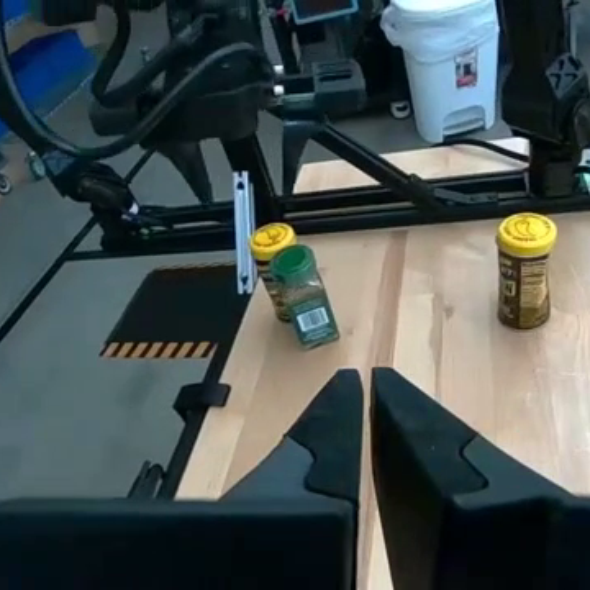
As a shutter curtain closes across the frame starting from the left, which is hidden last, the green-lidded spice jar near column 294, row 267 or the yellow lid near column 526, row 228?
the yellow lid
Passing an item from the spot of the yellow lid to the spot of the green-lidded spice jar, which image direction does it move: left or right?
left
